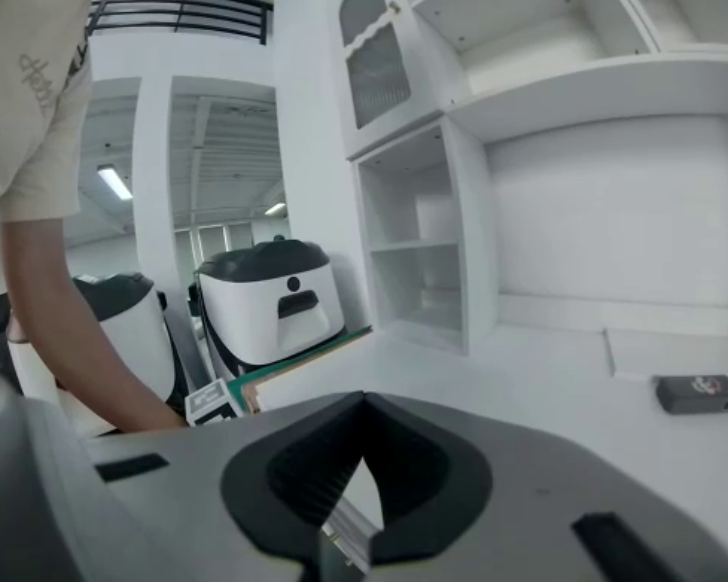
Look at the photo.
Input: farther from camera: the spot at x=298, y=228 or the spot at x=557, y=253? Answer in JSON.
Output: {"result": "spot at x=298, y=228"}
Input: In terms of depth, which comes first from the camera: the spot at x=353, y=79 or the spot at x=237, y=176? Answer in JSON.
Output: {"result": "spot at x=353, y=79"}
Input: Range to the spot at x=325, y=200 in centimetres? Answer in JSON.
Output: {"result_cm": 111.2}
Input: i need the depth for the spot at x=466, y=259
I need it in centimetres. Answer in JSON.
Output: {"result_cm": 41.0}
Input: From the camera, how far is the spot at x=381, y=329 in centimetres? Answer in JSON.
Output: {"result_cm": 66.3}
